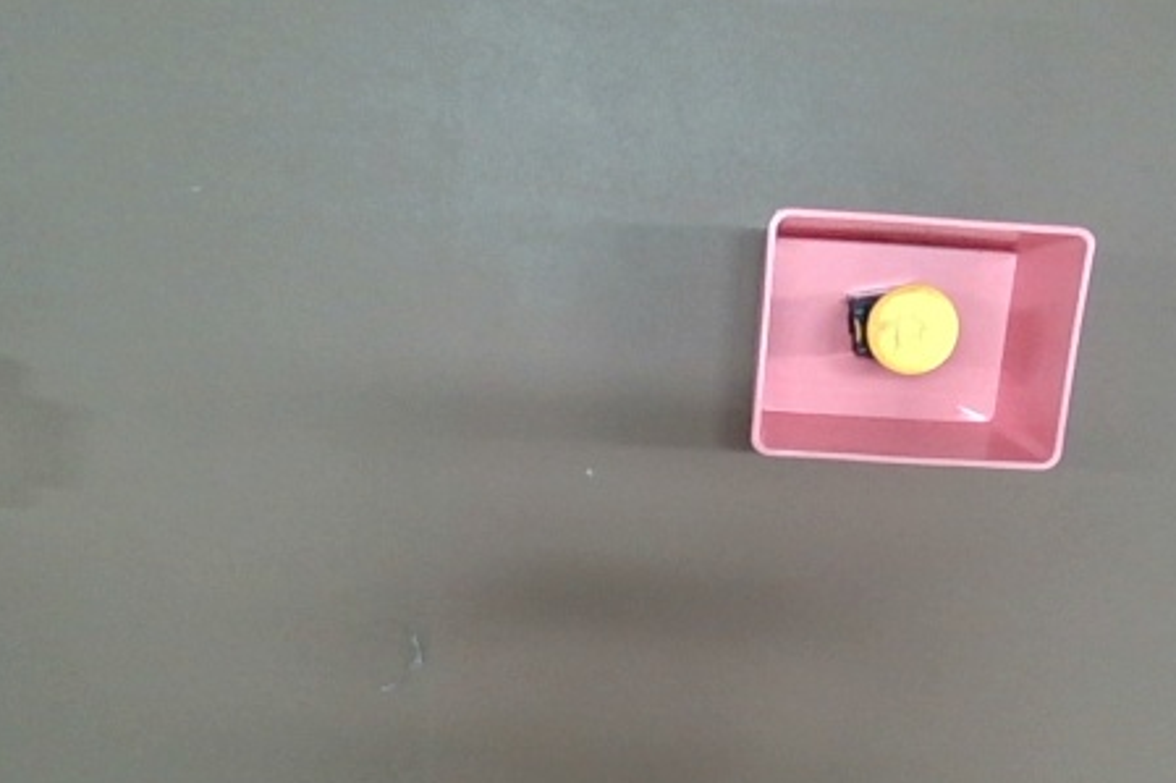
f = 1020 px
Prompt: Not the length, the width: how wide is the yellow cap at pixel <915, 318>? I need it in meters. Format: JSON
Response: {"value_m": 0.039}

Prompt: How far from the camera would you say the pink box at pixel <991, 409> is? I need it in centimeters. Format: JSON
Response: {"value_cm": 53.2}

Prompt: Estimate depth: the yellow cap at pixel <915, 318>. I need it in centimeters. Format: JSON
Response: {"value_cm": 43.8}

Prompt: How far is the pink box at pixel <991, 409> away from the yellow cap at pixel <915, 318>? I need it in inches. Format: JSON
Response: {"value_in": 4.6}

